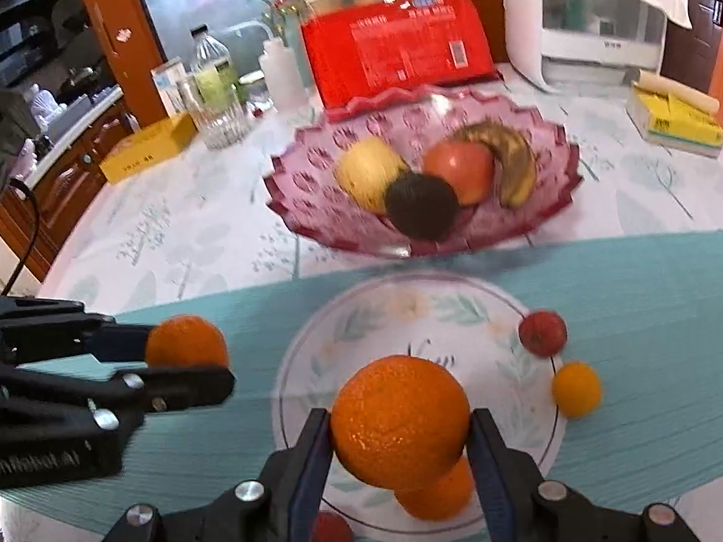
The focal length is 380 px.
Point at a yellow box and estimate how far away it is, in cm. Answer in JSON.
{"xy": [149, 154], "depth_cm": 51.8}
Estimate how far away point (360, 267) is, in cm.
32.0
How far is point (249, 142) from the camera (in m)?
0.502
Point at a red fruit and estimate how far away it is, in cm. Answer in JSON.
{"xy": [331, 536], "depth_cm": 18.0}
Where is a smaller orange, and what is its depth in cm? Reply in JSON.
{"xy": [439, 494], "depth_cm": 18.0}
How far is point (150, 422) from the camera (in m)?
0.256
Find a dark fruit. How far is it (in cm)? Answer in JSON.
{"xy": [422, 206], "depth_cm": 27.1}
